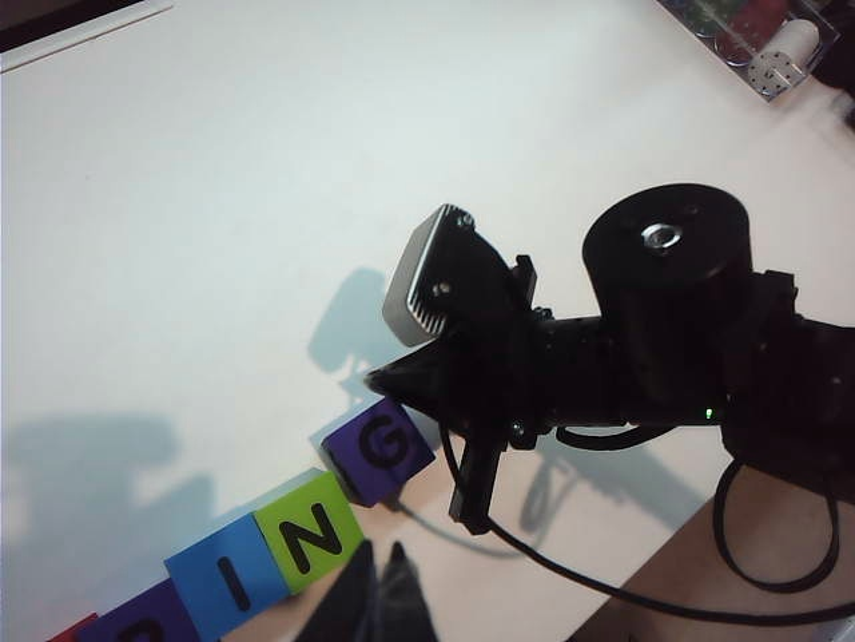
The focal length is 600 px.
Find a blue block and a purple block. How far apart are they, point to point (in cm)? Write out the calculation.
Blue block: at (227, 578), depth: about 33.5 cm
Purple block: at (378, 448), depth: about 37.1 cm
Difference in the image plane: about 10.1 cm
Depth difference = 37.1 - 33.5 = 3.6 cm
Total distance = sqrt(difference in the image plane^2 + depth difference^2) = sqrt(10.1^2 + 3.6^2) = 10.7 cm
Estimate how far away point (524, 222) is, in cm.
49.3
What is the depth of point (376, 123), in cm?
48.6
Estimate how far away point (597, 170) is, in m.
0.522
